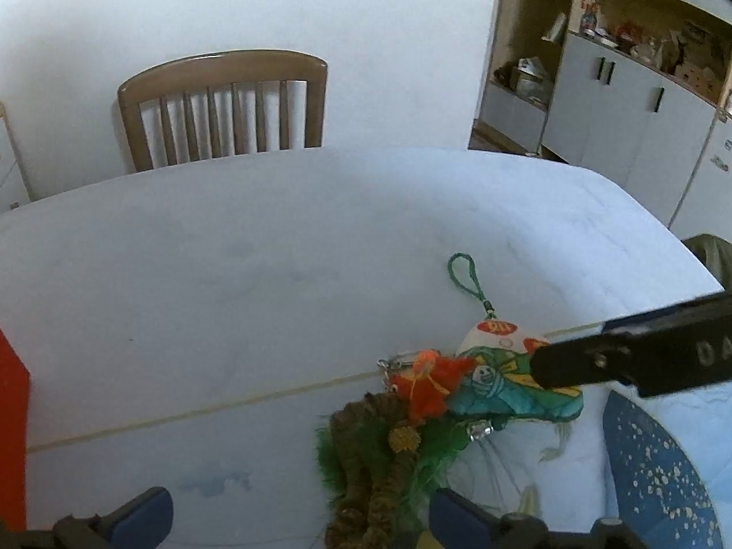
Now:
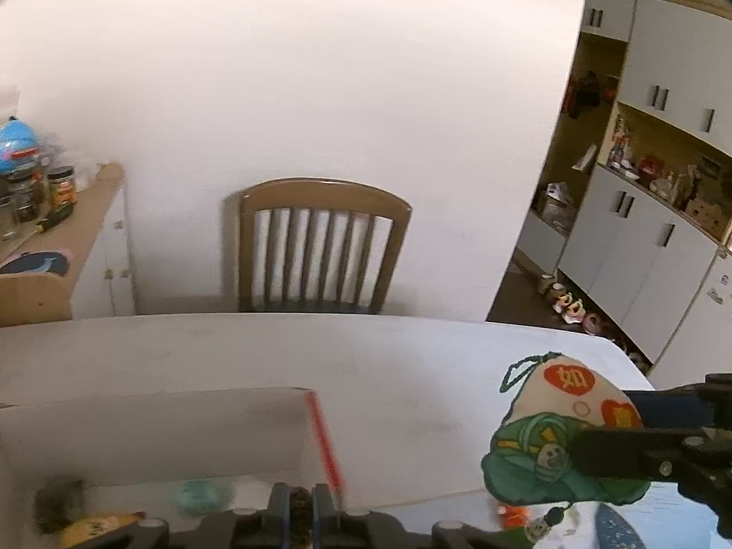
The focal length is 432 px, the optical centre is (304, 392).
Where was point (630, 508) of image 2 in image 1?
[661, 402]
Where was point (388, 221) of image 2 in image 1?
[302, 84]
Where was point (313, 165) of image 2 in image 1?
[206, 44]
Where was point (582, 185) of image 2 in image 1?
[555, 56]
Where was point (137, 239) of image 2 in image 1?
[28, 168]
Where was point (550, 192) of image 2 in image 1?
[522, 67]
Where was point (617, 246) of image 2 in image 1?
[603, 115]
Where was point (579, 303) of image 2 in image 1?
hidden
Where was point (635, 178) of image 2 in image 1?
[613, 45]
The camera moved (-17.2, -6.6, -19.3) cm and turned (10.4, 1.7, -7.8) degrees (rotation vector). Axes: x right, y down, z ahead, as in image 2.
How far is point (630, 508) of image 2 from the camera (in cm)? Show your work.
Same point in image 1: (661, 402)
Lens distortion: too large to triangulate
Depth by eye ~ 42.6 cm
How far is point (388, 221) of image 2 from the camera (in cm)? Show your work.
Same point in image 1: (302, 84)
Lens distortion: too large to triangulate
Depth by eye ~ 110.4 cm
